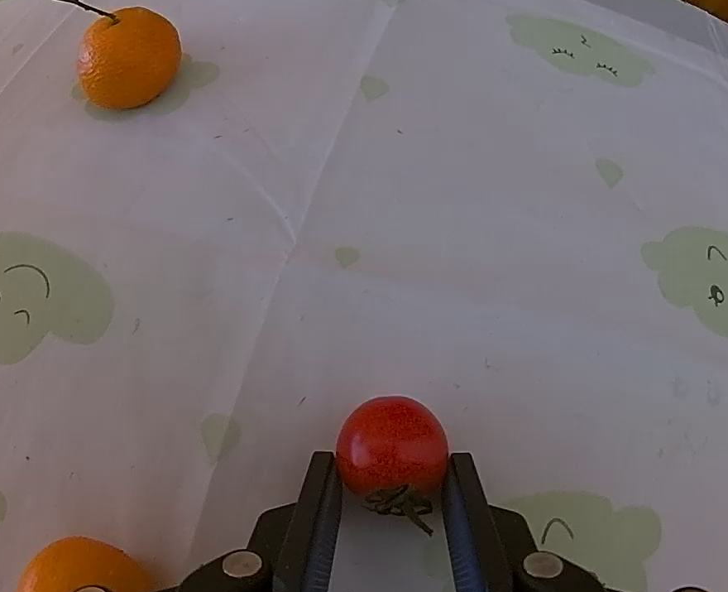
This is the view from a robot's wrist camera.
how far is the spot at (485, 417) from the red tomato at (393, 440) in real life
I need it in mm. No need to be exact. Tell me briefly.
Roughly 35 millimetres in a straight line.

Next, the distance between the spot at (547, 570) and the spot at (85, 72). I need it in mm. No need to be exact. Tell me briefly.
Roughly 205 millimetres.

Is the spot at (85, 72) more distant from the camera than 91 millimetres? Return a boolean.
True

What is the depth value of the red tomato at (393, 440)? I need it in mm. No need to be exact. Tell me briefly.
107 millimetres from the camera.

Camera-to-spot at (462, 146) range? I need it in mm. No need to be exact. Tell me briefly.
Around 168 millimetres.

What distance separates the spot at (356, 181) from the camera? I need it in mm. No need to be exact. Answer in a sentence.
It's roughly 160 millimetres from the lens.

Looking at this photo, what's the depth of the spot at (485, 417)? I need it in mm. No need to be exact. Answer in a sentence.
It's about 130 millimetres away.

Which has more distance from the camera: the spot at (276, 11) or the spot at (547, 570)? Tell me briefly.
the spot at (276, 11)

